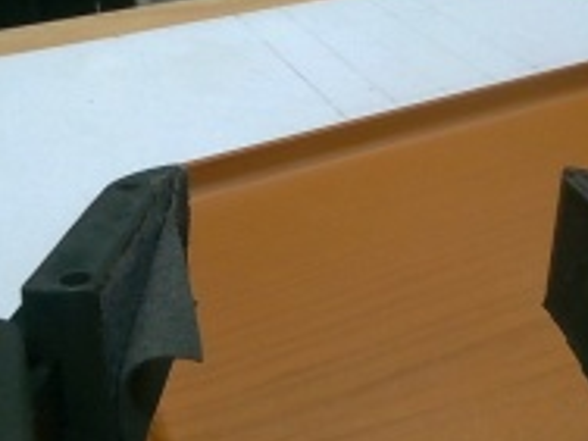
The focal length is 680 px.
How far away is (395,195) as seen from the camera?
272 millimetres

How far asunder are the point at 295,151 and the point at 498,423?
14.4cm

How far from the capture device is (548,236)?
0.819 ft

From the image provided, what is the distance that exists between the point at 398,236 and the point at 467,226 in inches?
1.06

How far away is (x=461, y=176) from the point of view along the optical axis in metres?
0.282

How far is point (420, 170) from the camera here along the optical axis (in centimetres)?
28.6

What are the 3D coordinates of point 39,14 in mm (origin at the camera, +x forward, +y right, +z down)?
(1561, -590, -480)

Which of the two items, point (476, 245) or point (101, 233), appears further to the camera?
point (476, 245)

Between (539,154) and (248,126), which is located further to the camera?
(248,126)

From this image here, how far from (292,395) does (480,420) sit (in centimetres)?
5.3

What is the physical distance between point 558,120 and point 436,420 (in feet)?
0.604

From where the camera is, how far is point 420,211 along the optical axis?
26.5 centimetres

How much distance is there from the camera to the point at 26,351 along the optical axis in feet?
0.235

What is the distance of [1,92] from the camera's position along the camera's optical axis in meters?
0.363

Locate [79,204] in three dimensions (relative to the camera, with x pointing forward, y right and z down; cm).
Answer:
(27.9, -8.7, -0.7)

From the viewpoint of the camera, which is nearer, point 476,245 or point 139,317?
point 139,317

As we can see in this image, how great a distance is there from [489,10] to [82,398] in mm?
424

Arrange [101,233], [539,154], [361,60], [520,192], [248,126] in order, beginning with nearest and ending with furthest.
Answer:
[101,233]
[520,192]
[539,154]
[248,126]
[361,60]

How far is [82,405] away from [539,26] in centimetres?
40.7

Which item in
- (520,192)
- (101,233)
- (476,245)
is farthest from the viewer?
(520,192)

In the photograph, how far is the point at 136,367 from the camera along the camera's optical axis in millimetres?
83

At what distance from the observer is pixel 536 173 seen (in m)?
0.281

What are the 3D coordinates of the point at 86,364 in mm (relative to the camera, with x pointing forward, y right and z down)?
(74, -22, 15)
